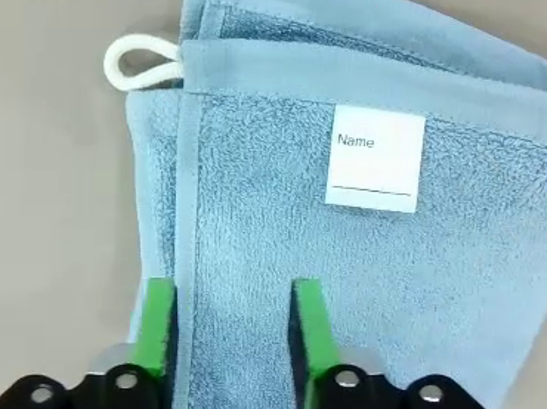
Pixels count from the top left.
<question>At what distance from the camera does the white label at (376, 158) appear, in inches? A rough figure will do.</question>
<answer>7 inches</answer>
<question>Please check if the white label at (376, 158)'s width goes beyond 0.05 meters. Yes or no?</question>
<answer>No</answer>
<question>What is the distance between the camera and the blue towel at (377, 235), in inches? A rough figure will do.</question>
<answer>7 inches</answer>
